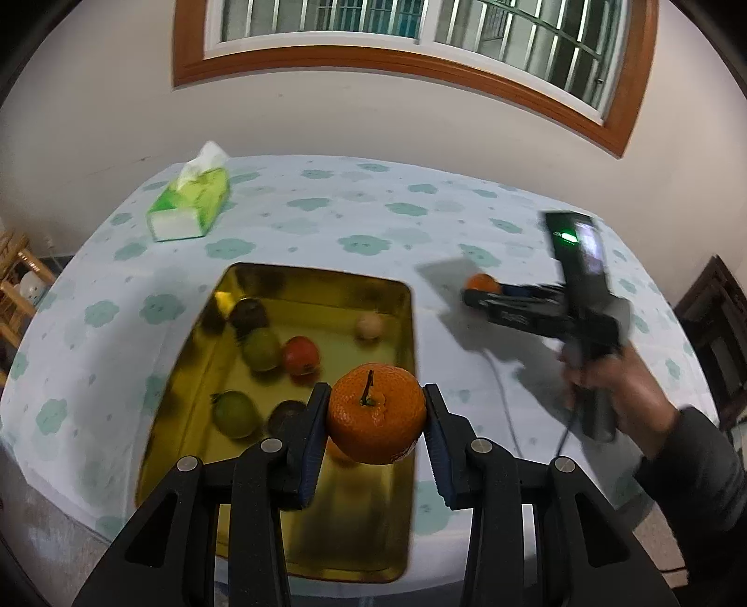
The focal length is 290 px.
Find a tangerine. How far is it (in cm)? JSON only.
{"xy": [376, 414], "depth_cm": 9.1}
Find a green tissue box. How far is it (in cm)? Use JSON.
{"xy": [192, 206], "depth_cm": 30.9}
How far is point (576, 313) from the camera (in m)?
0.184
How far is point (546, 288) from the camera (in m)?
0.270
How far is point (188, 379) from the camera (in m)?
0.189
